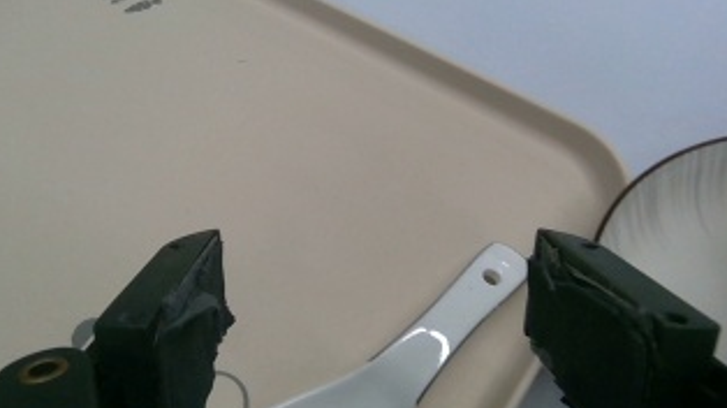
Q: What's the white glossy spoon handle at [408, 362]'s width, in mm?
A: About 14 mm.
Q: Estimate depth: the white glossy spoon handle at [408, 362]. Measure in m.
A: About 0.154 m.
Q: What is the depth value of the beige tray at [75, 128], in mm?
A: About 224 mm.
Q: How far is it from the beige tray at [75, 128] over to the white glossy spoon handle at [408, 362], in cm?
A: About 17.8 cm.
